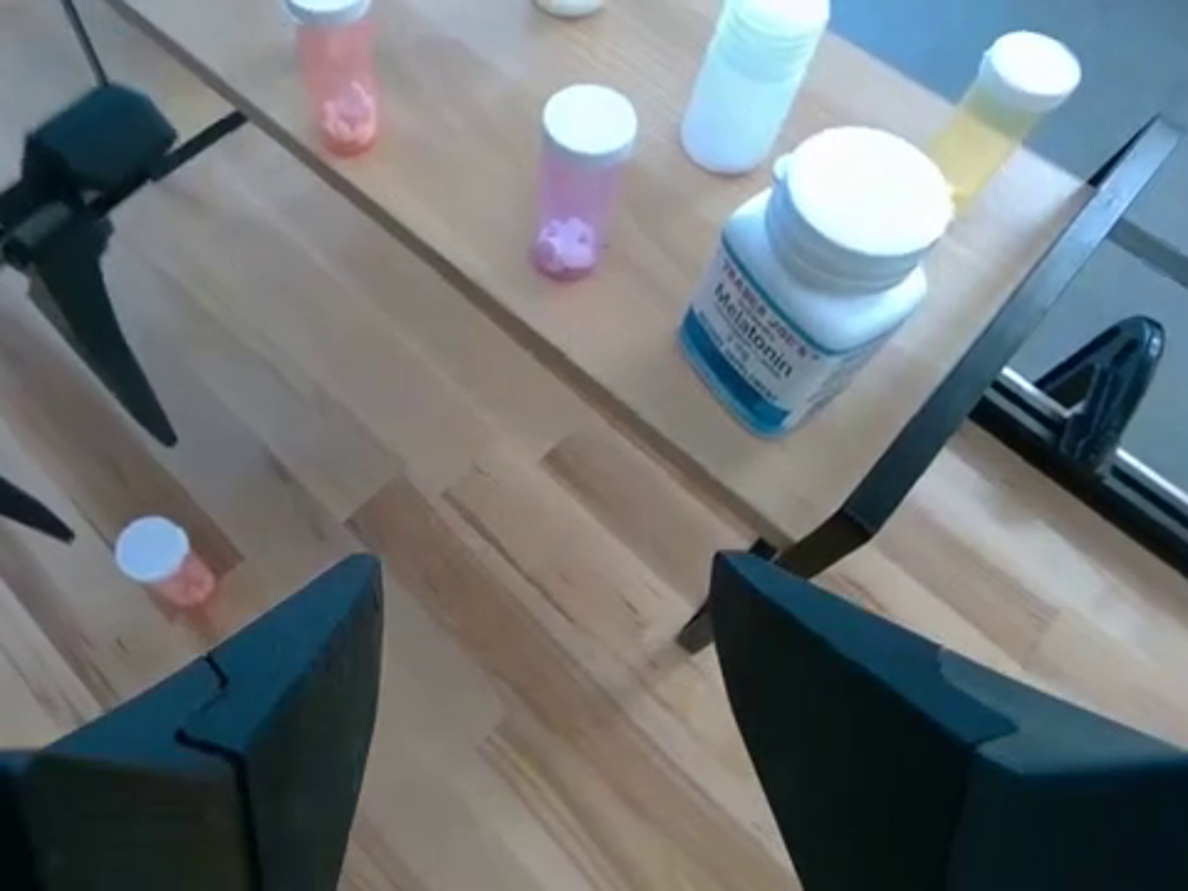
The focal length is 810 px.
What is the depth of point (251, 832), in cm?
6.0
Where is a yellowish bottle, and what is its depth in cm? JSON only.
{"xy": [1025, 82], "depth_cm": 23.4}
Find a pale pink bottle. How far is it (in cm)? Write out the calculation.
Position in the image: (157, 560)
Edges: (149, 588), (184, 534)
Size in pixels = √((184 − 149)² + (588 − 534)²) = 64 px
Actual size ≈ 2.5 cm
Depth = focal length × actual size / size in pixels = 810 × 2.5 / 64 = 31.6 cm
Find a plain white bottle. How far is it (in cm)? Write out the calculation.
Position in the image: (761, 48)
Edges: (704, 57), (795, 97)
Size in pixels = √((795 − 704)² + (97 − 57)²) = 99 px
Actual size ≈ 3.3 cm
Depth = focal length × actual size / size in pixels = 810 × 3.3 / 99 = 27.0 cm
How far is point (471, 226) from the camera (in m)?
0.282
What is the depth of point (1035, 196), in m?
0.297
